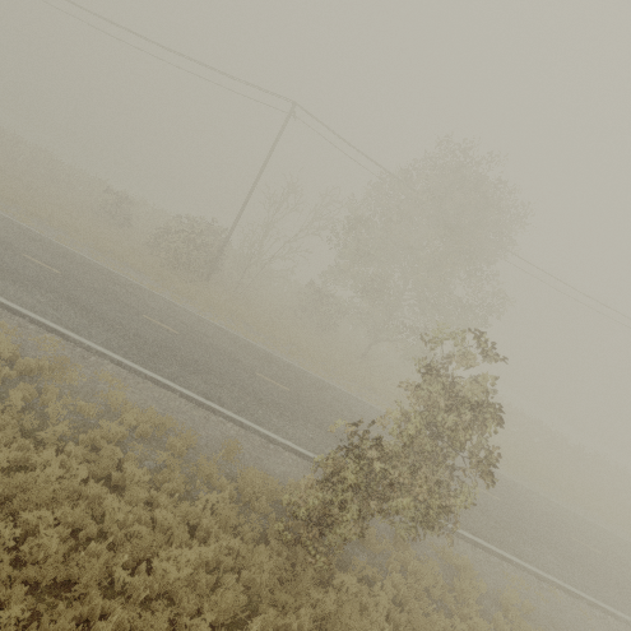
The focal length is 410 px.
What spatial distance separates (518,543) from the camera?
14.2 metres

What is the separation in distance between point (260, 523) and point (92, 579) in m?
3.80

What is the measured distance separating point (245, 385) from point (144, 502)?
6.53 metres

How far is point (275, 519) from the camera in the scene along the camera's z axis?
10.0 metres

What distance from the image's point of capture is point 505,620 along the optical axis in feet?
32.9

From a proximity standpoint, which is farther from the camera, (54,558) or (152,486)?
(152,486)

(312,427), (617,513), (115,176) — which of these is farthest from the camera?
(115,176)

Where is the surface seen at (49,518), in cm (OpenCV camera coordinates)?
(-437, 335, 709)

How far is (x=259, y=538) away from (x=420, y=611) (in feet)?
13.0

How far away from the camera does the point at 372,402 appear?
21.1m

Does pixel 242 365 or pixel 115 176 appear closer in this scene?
pixel 242 365

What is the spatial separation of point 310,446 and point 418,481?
609 cm

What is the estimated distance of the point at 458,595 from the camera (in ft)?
34.1

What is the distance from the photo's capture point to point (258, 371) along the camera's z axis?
16912 millimetres

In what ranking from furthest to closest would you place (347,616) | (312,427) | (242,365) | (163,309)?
(163,309)
(242,365)
(312,427)
(347,616)

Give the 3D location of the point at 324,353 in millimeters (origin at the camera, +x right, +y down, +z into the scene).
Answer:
(613, 2341, 24987)

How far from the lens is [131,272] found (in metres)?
21.7

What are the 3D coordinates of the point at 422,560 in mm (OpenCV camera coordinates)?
(2982, 6757, 11179)

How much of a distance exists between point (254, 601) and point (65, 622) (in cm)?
331

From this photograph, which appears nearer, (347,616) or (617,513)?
(347,616)

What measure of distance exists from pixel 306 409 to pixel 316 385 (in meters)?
3.05

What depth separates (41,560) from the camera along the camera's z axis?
6768mm
